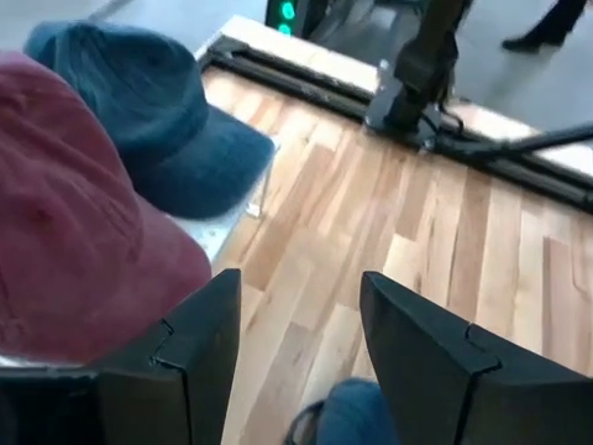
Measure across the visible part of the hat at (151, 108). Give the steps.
True size ≈ 21.6 cm
Edge pixels: (72, 23), (239, 203)
Size in pixels = √((239 − 72)² + (203 − 23)²) = 246 px
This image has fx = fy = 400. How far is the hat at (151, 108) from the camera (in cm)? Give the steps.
Distance = focal length × true size ÷ size in pixels = 400 × 21.6 ÷ 246 = 35.1 cm
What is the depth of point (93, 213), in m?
0.236
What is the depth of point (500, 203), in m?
0.665
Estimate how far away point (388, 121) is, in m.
0.704
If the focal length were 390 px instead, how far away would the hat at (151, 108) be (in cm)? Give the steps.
Distance = focal length × true size ÷ size in pixels = 390 × 21.6 ÷ 246 = 34.2 cm
